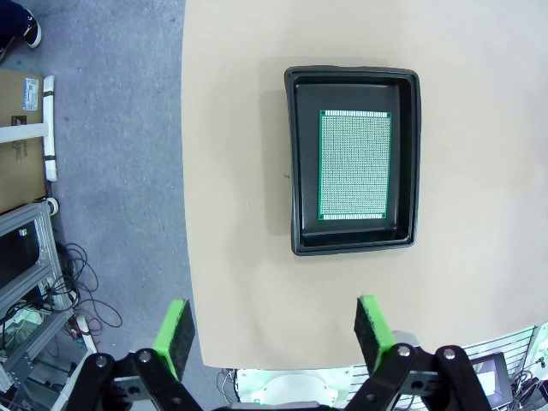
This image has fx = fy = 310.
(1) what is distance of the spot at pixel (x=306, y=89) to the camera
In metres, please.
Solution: About 0.302 metres.
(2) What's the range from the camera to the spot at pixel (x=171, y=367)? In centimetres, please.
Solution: It's 9.8 centimetres away.
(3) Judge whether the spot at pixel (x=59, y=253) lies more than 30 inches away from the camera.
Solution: yes
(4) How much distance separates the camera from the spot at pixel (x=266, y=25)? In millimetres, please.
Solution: It's roughly 284 millimetres from the lens.
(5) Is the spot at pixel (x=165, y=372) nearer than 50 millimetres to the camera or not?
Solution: no
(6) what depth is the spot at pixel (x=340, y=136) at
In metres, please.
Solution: Roughly 0.316 metres.
